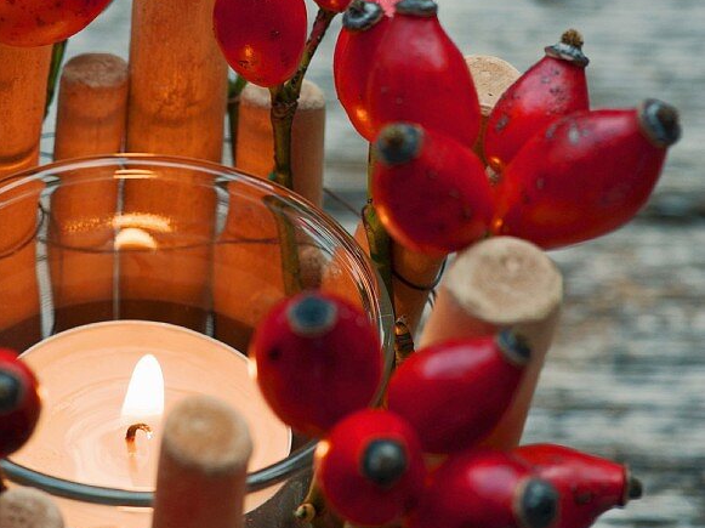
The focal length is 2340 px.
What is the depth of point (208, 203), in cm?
33.0
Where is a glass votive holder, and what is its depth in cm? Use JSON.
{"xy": [141, 319], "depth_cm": 34.6}
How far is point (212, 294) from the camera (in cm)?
34.2
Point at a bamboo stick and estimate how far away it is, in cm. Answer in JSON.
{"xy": [175, 96], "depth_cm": 32.5}
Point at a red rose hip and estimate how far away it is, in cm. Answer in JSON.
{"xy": [585, 174], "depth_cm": 26.1}
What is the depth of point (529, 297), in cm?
26.0
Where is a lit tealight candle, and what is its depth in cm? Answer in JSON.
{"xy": [131, 412], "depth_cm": 32.7}
